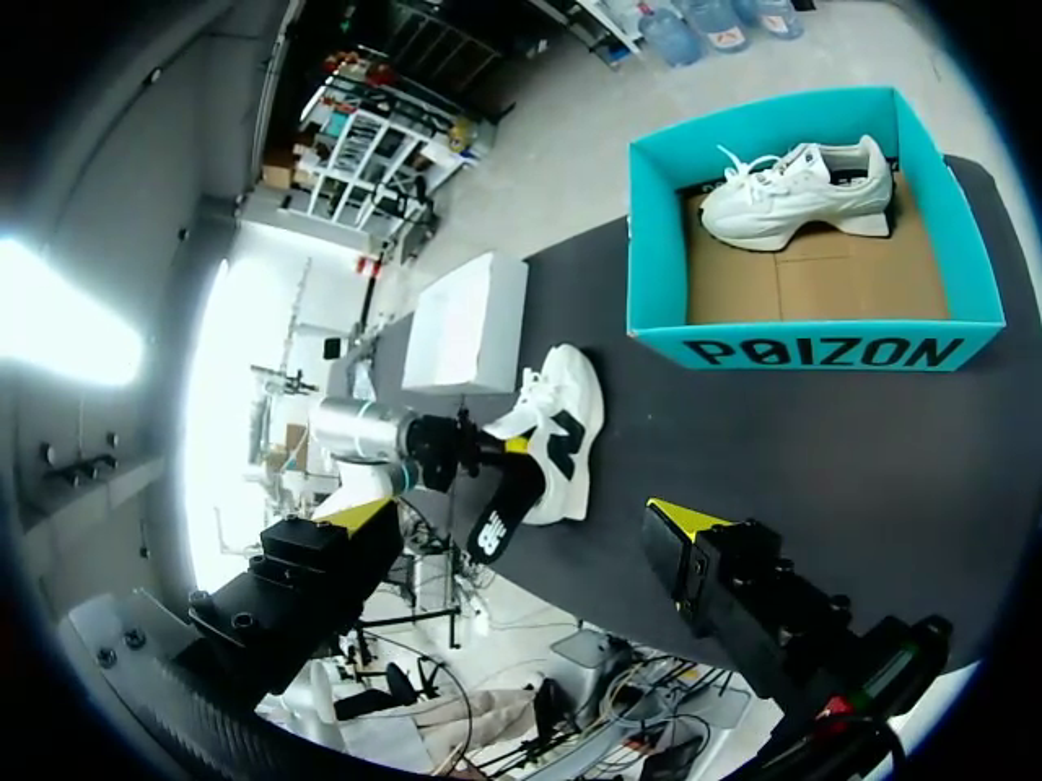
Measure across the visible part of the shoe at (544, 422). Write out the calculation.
Physical size ≈ 25.9 cm
Opposite edges: (544, 362), (544, 524)
Size in the image = 524 - 362 = 162 px
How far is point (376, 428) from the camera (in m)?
0.50
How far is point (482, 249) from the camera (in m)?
2.53
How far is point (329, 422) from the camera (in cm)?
51.3
